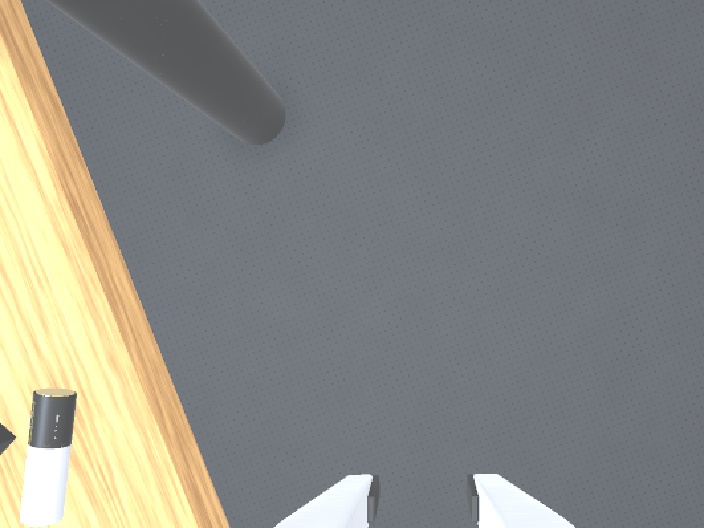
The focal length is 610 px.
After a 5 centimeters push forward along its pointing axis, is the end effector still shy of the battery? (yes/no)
yes
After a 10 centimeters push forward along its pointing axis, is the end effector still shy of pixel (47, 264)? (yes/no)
no
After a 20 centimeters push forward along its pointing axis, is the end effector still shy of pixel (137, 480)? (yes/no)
no
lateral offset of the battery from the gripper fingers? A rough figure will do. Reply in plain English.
It comes to 14 centimeters to the left.
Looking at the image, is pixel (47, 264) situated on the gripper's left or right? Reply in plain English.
Left.
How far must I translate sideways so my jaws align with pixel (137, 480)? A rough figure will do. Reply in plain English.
Just about 11 centimeters to the left.
